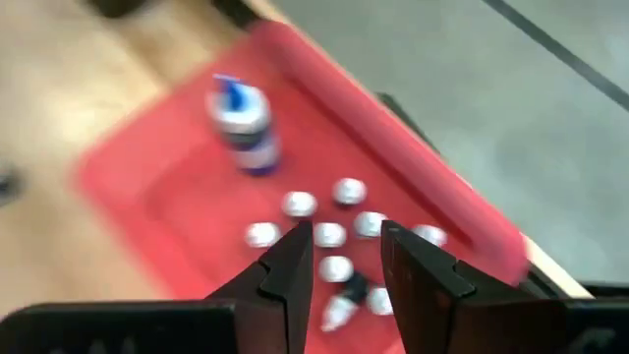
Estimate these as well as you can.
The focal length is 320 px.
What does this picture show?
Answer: It shows a black gripper above a red tray that holds small white objects and a white and blue container.
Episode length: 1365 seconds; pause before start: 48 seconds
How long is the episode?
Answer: The episode is 1365 seconds long.
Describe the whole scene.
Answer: A red tray sits on a light wooden surface, next to a grey floor with a dark line across it. In the tray are several small, round white objects and a white and blue bottle-like container. Two black gripper fingers reach in from the bottom of the view, and the picture is rather blurry.
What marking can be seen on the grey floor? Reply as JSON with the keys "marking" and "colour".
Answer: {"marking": "straight line", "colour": "dark grey"}
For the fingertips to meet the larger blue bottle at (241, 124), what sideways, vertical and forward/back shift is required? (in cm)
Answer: 5.7 left, then 2.0 up, then 9.0 forward
